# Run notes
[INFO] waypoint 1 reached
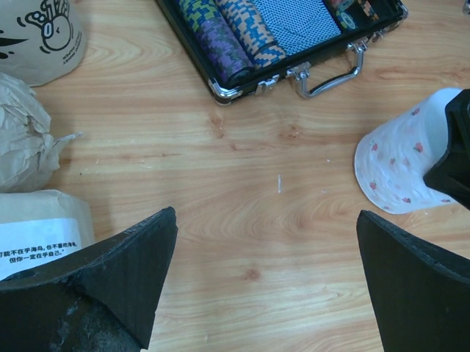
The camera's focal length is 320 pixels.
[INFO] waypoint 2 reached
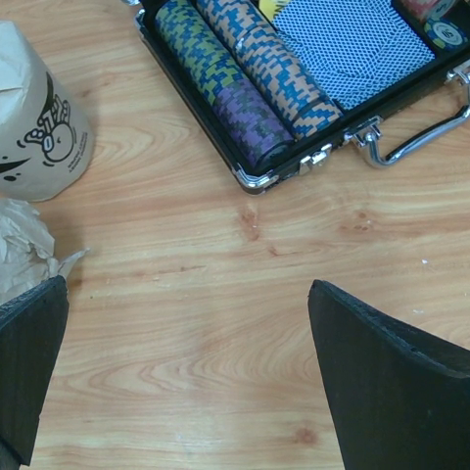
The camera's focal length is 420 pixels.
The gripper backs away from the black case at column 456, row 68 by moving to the left.
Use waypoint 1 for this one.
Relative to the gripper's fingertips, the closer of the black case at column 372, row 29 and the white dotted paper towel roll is the white dotted paper towel roll.
